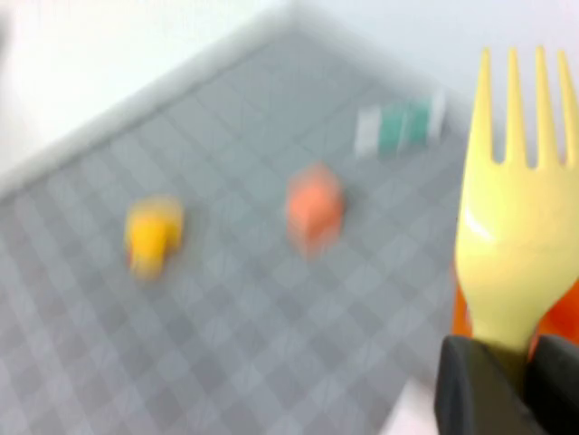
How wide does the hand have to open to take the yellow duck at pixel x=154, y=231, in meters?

0.050 m.

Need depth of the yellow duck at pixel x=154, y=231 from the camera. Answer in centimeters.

50.3 cm.

